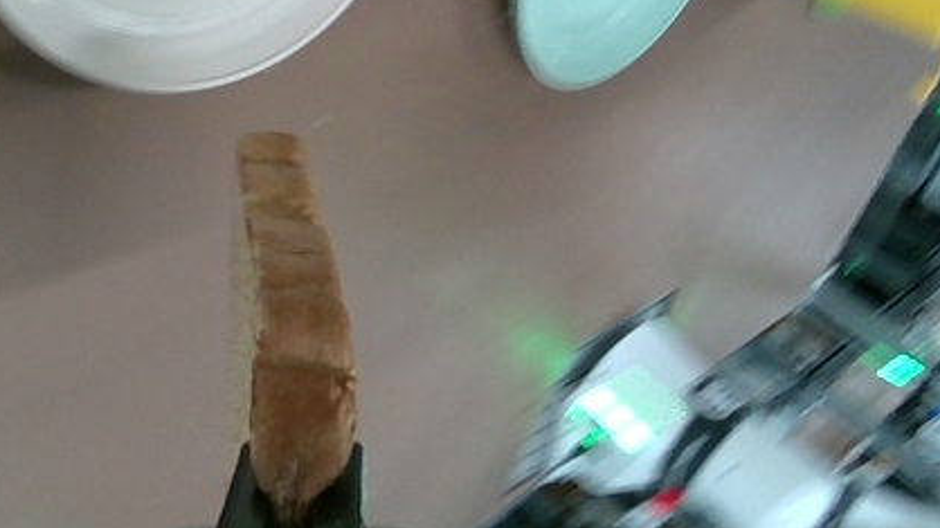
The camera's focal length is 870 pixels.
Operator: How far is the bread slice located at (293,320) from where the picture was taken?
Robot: ~14.2 centimetres
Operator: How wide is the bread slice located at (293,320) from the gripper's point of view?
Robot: ~1.8 centimetres
